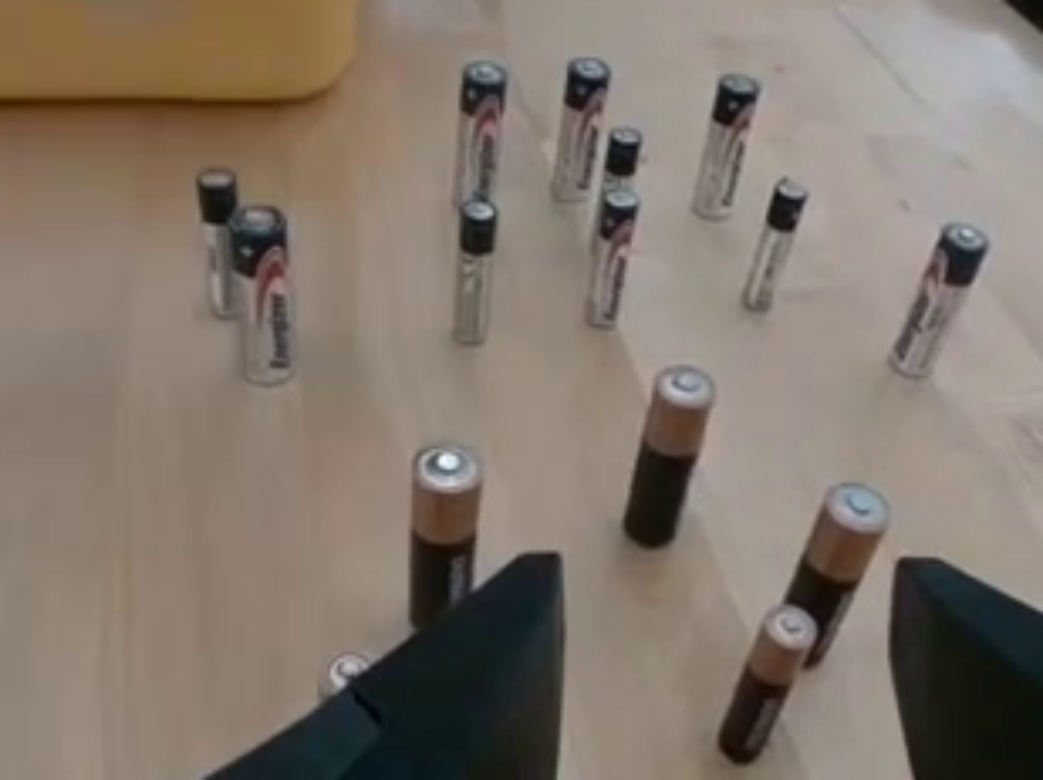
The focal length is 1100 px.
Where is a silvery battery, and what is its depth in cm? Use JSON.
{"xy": [592, 72], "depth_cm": 33.4}
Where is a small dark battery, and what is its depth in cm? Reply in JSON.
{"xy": [680, 406], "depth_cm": 23.2}
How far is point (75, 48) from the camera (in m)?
0.343
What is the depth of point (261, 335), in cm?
27.0
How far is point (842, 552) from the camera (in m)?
0.214
